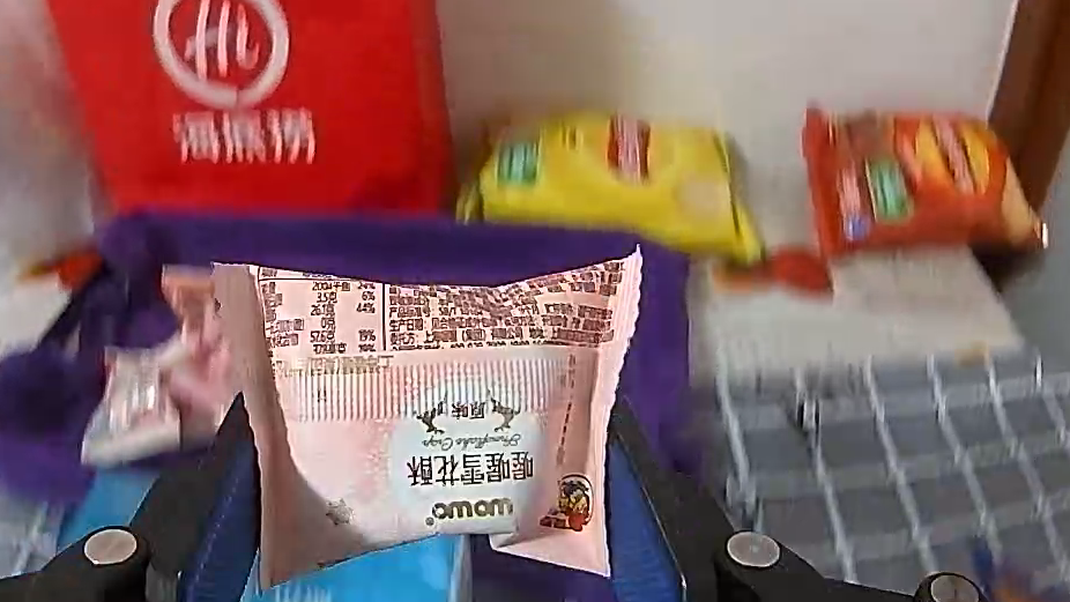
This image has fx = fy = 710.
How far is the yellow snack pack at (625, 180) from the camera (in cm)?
45.9
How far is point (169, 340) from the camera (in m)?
0.389
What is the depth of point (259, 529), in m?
0.100
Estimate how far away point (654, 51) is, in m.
0.468
